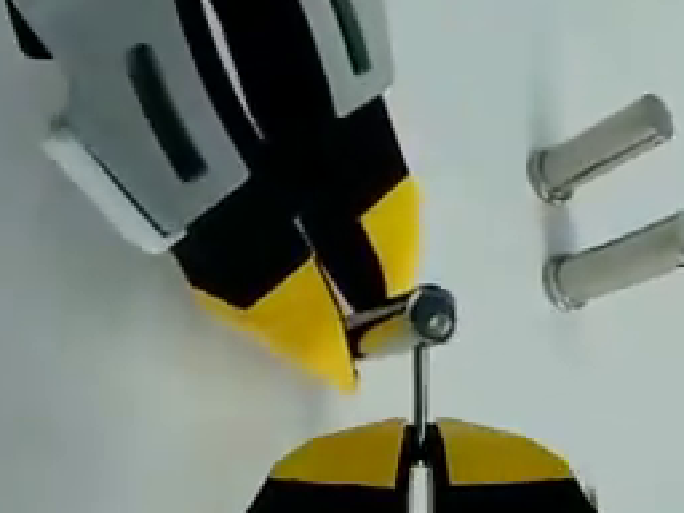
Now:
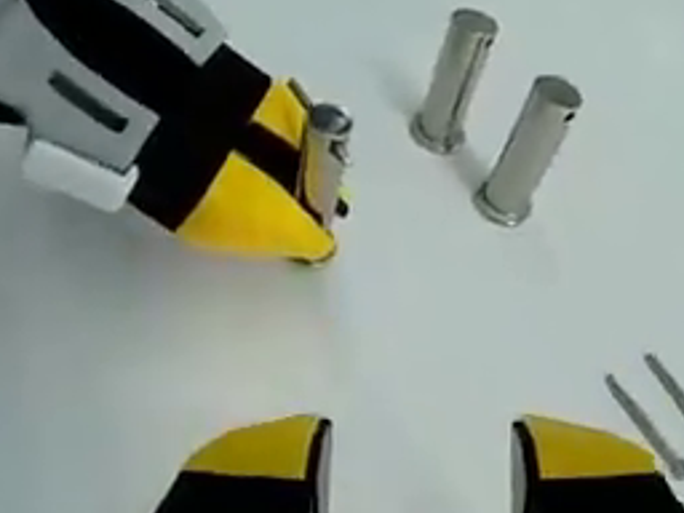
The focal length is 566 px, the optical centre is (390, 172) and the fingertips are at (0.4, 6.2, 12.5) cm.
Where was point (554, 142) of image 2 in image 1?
[651, 273]
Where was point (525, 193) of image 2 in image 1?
[592, 290]
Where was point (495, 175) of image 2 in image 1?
[579, 257]
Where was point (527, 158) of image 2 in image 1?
[618, 267]
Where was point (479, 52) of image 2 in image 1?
[642, 145]
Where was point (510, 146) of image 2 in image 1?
[611, 247]
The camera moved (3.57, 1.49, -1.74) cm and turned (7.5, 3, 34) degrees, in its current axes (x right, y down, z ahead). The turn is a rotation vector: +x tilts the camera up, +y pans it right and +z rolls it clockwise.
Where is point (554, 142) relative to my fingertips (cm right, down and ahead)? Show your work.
Match in image 1: (651, 273)
Lens distortion: too large to triangulate
Depth ≈ 21.1 cm
Right of the camera ≈ 6.3 cm
Down from the camera ≈ -1.2 cm
Offset = (right, down, depth) - fingertips = (6.3, -1.2, 21.1) - (0.4, 6.2, 12.5) = (5.9, -7.4, 8.6) cm
If I closed now, would that point be between the fingertips? no
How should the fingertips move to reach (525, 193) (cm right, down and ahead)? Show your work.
Match in image 1: (592, 290)
Lens distortion: too large to triangulate
Depth ≈ 22.8 cm
Right of the camera = (x - centre x) * depth / focal length = (525 - 390) * 22.8 / 566 = 5.4 cm
Down from the camera = (y - centre y) * depth / focal length = (193 - 172) * 22.8 / 566 = 0.8 cm
Offset = (right, down, depth) - fingertips = (5.4, 0.8, 22.8) - (0.4, 6.2, 12.5) = (5.0, -5.4, 10.3) cm
If I closed now, would that point be between the fingertips? no
